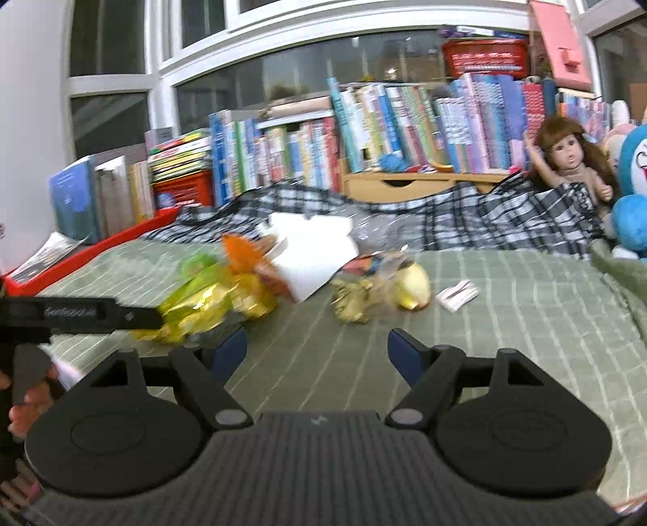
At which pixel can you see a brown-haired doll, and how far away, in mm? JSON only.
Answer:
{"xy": [570, 161], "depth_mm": 380}

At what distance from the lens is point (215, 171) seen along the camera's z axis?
76.8 cm

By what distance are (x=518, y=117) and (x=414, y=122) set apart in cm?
25.4

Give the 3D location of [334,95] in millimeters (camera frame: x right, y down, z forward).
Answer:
(34, -391, 647)

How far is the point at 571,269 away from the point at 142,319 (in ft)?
1.607

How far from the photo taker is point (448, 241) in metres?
0.449

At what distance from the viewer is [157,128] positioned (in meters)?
0.983

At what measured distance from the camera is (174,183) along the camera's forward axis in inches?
31.43

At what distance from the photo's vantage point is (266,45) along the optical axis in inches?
30.72

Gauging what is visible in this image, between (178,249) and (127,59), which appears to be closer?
(178,249)

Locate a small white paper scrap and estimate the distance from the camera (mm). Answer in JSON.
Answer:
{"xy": [457, 295], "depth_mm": 293}

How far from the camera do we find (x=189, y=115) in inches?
41.59

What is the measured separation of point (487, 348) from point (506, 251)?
0.208 meters

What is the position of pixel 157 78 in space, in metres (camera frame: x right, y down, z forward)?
(-0.655, -0.724, 0.916)

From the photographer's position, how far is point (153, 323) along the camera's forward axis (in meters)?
0.215

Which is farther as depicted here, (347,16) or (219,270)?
(347,16)

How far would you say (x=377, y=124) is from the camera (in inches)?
26.18

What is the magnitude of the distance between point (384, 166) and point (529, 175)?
0.328 meters

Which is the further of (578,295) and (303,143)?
(303,143)
